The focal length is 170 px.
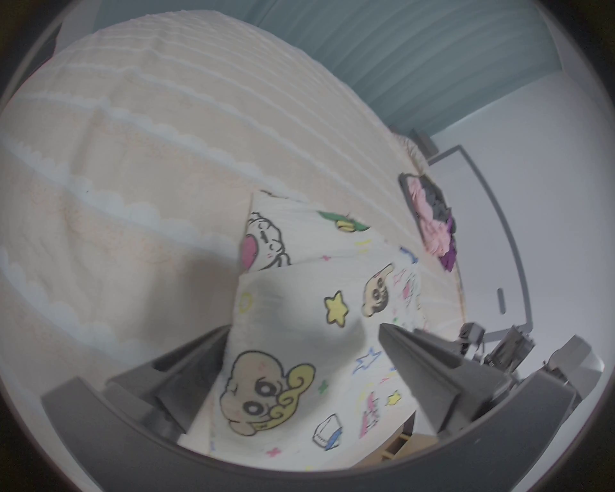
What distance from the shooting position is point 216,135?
126 millimetres

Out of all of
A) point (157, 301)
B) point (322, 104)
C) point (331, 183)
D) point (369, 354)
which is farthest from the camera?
point (322, 104)

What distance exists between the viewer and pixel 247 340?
0.062m

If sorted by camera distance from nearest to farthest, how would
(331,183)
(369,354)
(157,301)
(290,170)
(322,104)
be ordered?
(157,301), (369,354), (290,170), (331,183), (322,104)

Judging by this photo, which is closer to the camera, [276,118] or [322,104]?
[276,118]

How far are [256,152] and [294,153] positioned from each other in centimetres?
5.5

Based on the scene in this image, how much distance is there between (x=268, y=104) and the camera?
191 millimetres

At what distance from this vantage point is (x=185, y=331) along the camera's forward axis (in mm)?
75

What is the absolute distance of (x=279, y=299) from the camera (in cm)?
7.5

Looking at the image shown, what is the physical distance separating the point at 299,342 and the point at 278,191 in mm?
129

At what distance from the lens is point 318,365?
70 mm

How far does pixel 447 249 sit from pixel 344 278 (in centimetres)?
57.6

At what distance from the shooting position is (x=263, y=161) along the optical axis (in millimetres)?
152

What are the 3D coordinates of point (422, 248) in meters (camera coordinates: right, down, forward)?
(0.331, 0.007, 0.419)

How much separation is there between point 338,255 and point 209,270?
84 mm

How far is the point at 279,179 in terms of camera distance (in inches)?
6.23

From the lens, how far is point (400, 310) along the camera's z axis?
153 mm

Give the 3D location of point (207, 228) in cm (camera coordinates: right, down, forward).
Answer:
(-6.7, -1.2, 10.2)

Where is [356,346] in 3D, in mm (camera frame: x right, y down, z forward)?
(30, 61, 89)

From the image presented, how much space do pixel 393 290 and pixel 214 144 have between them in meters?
0.220

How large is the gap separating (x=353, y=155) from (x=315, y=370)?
1.150ft

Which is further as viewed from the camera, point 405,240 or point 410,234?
point 410,234

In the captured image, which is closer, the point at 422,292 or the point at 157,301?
the point at 157,301
